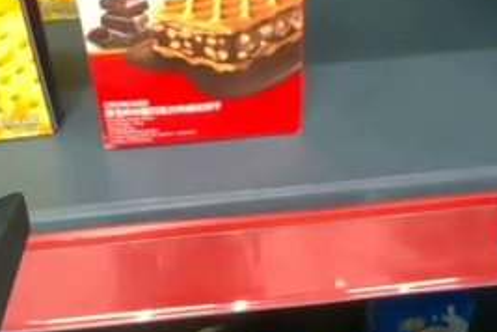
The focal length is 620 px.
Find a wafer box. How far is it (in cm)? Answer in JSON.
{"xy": [200, 25], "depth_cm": 26.1}
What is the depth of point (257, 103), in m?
0.29
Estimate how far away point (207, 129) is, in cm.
29.5
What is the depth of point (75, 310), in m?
0.26
